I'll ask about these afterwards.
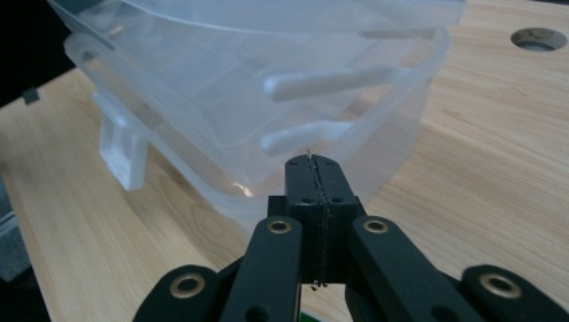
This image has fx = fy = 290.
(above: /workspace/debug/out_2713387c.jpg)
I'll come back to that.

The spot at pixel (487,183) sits 22 centimeters from the camera.
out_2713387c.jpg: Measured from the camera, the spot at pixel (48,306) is 22 centimeters away.
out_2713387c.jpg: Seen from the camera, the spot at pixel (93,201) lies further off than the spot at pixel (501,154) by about 5 centimeters.
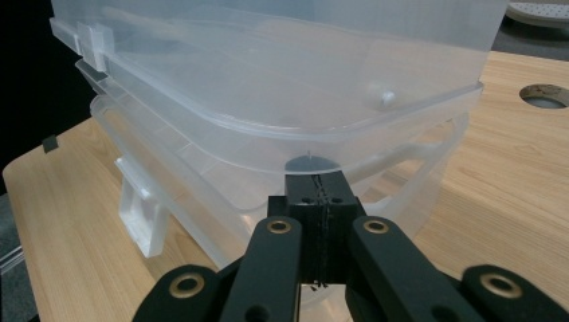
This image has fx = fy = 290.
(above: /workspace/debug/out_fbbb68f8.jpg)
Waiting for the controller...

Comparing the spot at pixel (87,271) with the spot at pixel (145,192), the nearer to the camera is the spot at pixel (145,192).
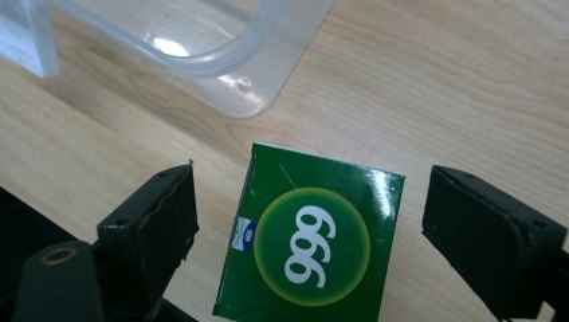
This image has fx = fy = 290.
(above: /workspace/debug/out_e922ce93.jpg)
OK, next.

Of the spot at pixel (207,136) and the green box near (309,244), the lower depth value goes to the green box near (309,244).
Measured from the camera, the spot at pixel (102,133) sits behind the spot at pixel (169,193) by 16 centimeters.
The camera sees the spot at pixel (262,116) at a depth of 23 centimeters.
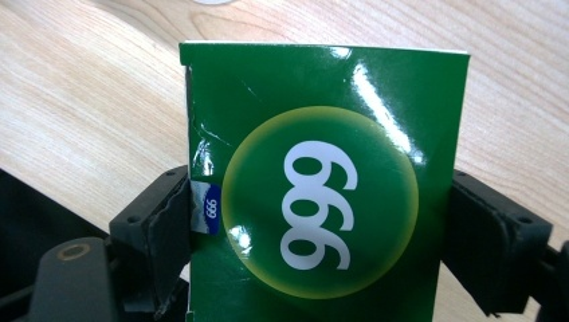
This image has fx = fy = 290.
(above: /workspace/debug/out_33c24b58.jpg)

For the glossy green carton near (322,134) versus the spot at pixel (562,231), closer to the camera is the glossy green carton near (322,134).
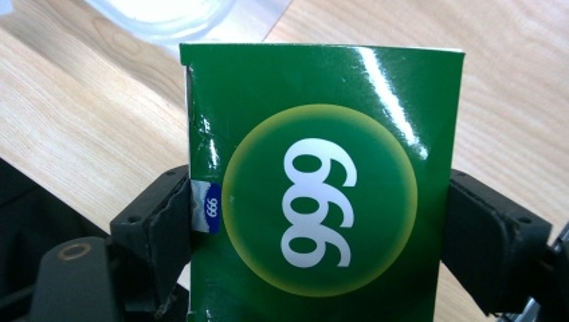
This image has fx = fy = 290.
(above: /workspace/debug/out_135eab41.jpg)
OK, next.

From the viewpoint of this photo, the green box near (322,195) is 8 centimeters away.
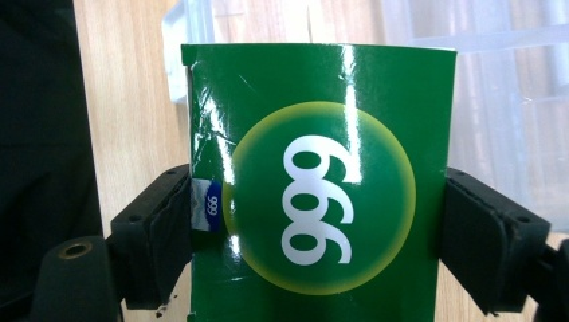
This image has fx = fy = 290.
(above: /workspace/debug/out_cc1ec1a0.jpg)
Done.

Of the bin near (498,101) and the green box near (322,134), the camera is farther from the bin.
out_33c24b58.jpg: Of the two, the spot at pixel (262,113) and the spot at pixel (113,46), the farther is the spot at pixel (113,46).
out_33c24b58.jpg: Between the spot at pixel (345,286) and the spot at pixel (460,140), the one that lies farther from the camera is the spot at pixel (460,140).
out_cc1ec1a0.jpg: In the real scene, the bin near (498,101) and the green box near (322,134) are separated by 30 centimeters, point to point.
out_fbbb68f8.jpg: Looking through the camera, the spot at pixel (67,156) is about 44 centimeters away.
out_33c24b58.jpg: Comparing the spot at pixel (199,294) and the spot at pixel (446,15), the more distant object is the spot at pixel (446,15).
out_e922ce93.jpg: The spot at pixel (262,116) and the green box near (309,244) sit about 12 centimeters from each other.
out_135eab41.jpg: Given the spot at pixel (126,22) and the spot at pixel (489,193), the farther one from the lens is the spot at pixel (126,22).
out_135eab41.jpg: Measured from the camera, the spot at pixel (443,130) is 8 centimeters away.
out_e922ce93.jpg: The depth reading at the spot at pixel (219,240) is 22 centimeters.
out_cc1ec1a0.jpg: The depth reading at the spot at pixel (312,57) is 8 centimeters.
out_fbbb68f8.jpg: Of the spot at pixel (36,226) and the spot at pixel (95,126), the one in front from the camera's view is the spot at pixel (36,226).
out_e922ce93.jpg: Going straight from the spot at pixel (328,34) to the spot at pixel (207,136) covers 13 centimeters.
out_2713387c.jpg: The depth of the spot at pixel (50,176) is 33 centimeters.
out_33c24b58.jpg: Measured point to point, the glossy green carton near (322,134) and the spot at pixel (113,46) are 14 centimeters apart.
